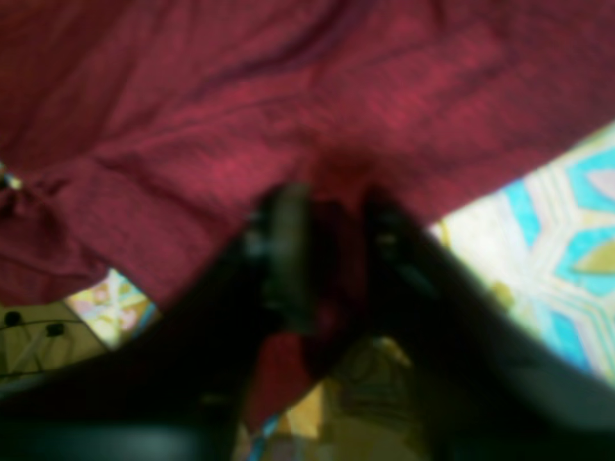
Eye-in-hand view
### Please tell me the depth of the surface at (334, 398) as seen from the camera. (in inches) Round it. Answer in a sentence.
The surface at (334, 398) has a depth from the camera of 5 inches.

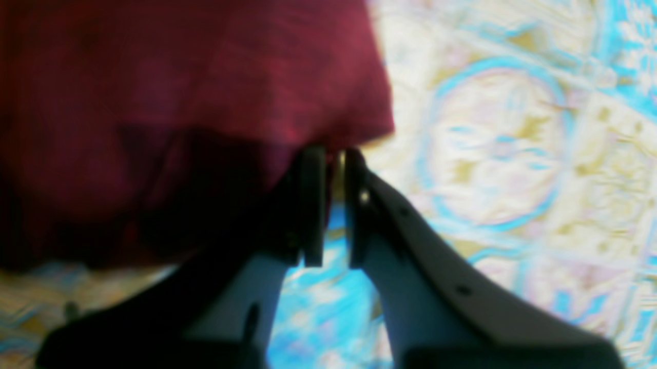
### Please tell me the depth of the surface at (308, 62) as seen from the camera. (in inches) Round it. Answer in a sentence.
The surface at (308, 62) has a depth from the camera of 4 inches.

